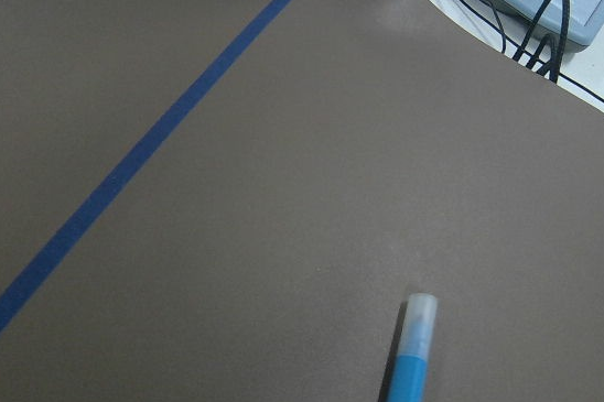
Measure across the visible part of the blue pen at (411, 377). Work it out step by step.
Actual size: about 1.5 cm
Opposite edges: (393, 374), (424, 380)
Size in pixels = sqrt((424 - 393)^2 + (380 - 374)^2) = 32 px
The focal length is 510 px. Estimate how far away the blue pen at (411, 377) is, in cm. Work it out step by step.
Distance = focal length * actual size / size in pixels = 510 * 1.5 / 32 = 23.9 cm
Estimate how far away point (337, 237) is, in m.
0.286
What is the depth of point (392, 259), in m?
0.290
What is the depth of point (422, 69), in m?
0.388
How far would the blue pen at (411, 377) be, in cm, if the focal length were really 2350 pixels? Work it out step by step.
Distance = focal length * actual size / size in pixels = 2350 * 1.5 / 32 = 110.2 cm
